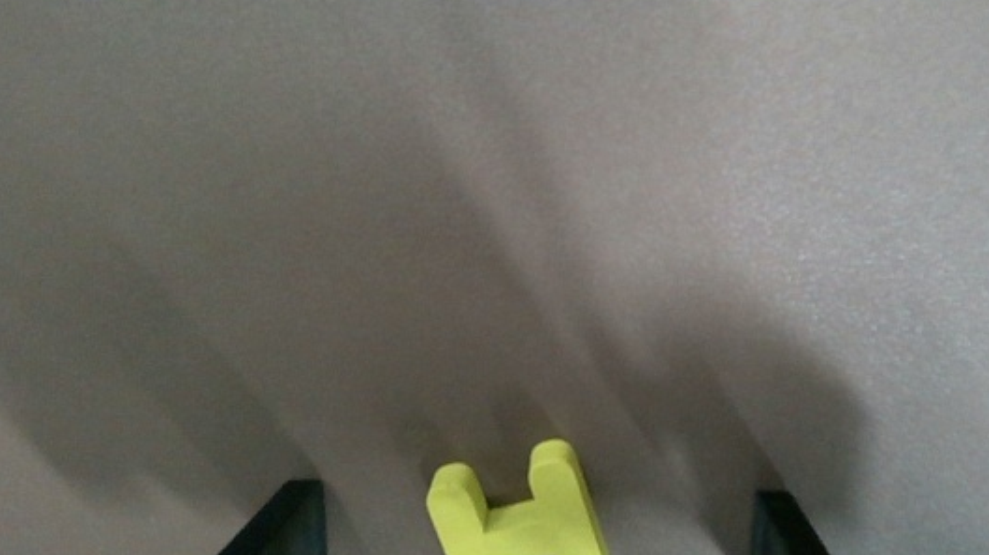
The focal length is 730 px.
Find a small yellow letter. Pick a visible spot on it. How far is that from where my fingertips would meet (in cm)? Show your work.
Where the fingertips would meet: at (540, 522), depth ≈ 16.4 cm
Small yellow letter: at (487, 540), depth ≈ 13.7 cm
Ahead = object depth - fingertip depth = 13.7 - 16.4 = -2.7 cm
Right of the fingertips ≈ -0.8 cm
Down from the fingertips ≈ -0.7 cm
Total distance = sqrt(ahead^2 + right^2 + down^2) = sqrt((-2.7)^2 + (-0.8)^2 + (-0.7)^2) = 2.9 cm
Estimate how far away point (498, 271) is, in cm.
13.2
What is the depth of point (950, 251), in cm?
12.8
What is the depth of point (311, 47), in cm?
12.4
